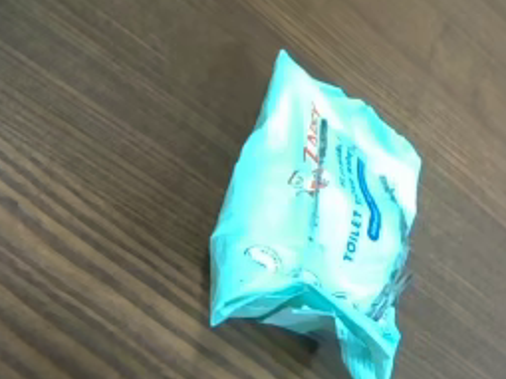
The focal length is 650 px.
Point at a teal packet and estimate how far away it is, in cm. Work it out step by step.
Location: (308, 243)
Edge pixels: (227, 197), (406, 256)
Size in pixels = sqrt((406 - 227)^2 + (256 - 197)^2) = 188 px
Real size ≈ 6.5 cm
Depth = focal length * real size / size in pixels = 650 * 6.5 / 188 = 22.5 cm
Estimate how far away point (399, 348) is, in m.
0.26
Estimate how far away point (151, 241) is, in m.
0.22
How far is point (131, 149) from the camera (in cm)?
22.8
